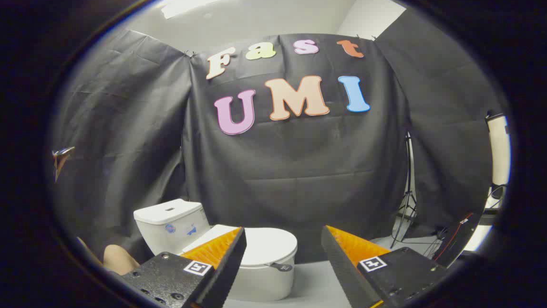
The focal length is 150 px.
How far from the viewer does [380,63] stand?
0.724 metres

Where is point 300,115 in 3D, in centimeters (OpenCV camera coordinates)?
(14.5, -24.4, 82.2)

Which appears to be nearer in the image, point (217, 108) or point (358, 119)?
point (358, 119)

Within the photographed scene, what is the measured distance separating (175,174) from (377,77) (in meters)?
1.500

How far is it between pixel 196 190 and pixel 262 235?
0.546m

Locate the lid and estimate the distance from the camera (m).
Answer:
[267,246], 0.477 m

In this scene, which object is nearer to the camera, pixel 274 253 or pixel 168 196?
pixel 274 253

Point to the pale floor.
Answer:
(310, 291)

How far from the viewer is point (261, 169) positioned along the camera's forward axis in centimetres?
83.6

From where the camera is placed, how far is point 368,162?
715mm

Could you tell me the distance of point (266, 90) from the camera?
88.2 centimetres

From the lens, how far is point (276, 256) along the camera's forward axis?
397 millimetres

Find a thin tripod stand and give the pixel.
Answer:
(408, 195)

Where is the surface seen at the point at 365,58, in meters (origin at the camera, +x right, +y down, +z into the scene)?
(0.650, -0.829, 0.762)

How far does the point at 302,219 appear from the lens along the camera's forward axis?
0.764 meters

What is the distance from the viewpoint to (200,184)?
893mm

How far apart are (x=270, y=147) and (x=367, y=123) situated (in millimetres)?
574

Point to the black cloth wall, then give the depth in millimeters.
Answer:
[301, 166], 794 millimeters

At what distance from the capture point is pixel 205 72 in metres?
1.026

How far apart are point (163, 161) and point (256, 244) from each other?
0.747 metres

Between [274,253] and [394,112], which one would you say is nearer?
[274,253]
